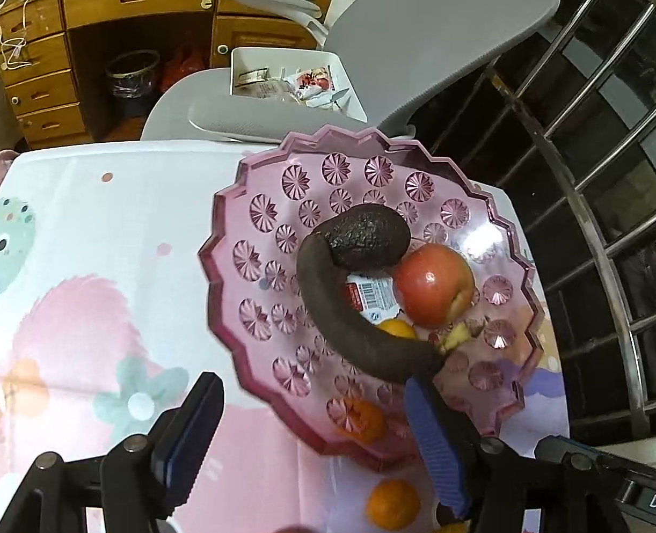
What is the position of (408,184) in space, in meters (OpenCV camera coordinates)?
(0.078, -0.079, 0.307)

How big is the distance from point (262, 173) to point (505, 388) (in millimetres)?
246

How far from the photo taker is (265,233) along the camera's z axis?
24.4 cm

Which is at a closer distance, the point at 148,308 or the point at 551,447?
the point at 551,447

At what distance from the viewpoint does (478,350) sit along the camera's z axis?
0.253 m

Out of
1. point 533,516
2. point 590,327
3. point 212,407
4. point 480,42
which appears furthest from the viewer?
point 590,327

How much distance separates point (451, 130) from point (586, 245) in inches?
17.99

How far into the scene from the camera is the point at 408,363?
202 mm

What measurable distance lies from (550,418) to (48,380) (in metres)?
0.490

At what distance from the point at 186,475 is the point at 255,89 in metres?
0.723

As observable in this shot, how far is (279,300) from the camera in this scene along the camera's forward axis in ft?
0.775

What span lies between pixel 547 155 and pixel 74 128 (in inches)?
57.23

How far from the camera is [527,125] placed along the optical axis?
0.495 m

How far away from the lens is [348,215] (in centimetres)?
25.6

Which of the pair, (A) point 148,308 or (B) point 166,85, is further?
(B) point 166,85

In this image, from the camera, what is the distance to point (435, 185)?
306mm

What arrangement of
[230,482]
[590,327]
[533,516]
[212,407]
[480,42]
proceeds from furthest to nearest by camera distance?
[590,327] > [480,42] > [533,516] > [230,482] > [212,407]

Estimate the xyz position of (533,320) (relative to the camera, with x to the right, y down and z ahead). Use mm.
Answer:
(178, 43, 244)

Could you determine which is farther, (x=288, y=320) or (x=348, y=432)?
(x=288, y=320)

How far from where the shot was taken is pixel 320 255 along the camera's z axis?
23.6 centimetres

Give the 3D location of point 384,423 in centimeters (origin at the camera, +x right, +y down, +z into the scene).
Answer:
(3.8, 10.2, 19.7)

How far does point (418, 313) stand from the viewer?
0.251m

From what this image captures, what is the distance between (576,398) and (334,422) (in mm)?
461
